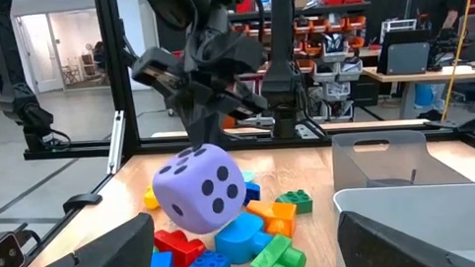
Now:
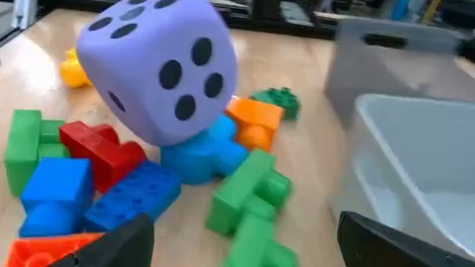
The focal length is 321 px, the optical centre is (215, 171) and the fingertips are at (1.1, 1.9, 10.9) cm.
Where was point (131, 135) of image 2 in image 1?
[193, 234]
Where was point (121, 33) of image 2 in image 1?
[179, 171]
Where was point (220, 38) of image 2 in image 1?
[231, 165]
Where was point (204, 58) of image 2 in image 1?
[224, 176]
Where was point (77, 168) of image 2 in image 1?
[165, 257]
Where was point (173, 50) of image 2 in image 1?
[207, 175]
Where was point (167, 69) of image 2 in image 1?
[205, 184]
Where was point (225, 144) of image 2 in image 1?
[256, 234]
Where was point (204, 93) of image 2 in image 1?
[227, 196]
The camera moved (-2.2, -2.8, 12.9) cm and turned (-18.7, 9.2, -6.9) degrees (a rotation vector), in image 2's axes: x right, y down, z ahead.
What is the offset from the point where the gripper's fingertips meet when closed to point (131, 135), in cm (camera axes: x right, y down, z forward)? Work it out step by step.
Match in image 1: (193, 234)
Lens distortion: small, but the shift is too small to rely on once the turn is undone
Estimated depth ≈ 29.3 cm
Right of the camera = (x − centre x) × depth ÷ focal length = (131 − 215) × 29.3 ÷ 321 = -7.7 cm
Down from the camera = (y − centre y) × depth ÷ focal length = (135 − 171) × 29.3 ÷ 321 = -3.3 cm
Offset = (right, down, depth) − fingertips = (-7.7, -3.3, 29.3) − (1.1, 1.9, 10.9) = (-8.8, -5.2, 18.4) cm
If I closed now, would that point be between the fingertips? no
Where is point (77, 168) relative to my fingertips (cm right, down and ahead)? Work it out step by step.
Match in image 1: (165, 257)
Lens distortion: small
Without the rotation = (165, 257) rotated by (18.7, -9.2, 6.9) degrees = (109, 142)
Shift in x = 109 − 77 = 32 px
Pixels from centre = 109 − 215 = -106 px
Depth = (focal length × move right − pixels from centre × move ahead) ÷ shift = (321 × (-2.2) − (-106) × 12.9) ÷ 32 = (-706.2 − (-1367.4)) ÷ 32 = 661.2 ÷ 32 = 20.7 cm
Right of the camera = (x − centre x) × depth ÷ focal length = (77 − 215) × 20.7 ÷ 321 = -8.9 cm
Down from the camera = (y − centre y) × depth ÷ focal length = (168 − 171) × 20.7 ÷ 321 = -0.2 cm
Offset = (right, down, depth) − fingertips = (-8.9, -0.2, 20.7) − (1.1, 1.9, 10.9) = (-10.0, -2.1, 9.8) cm
If I closed now, would that point be between the fingertips? no
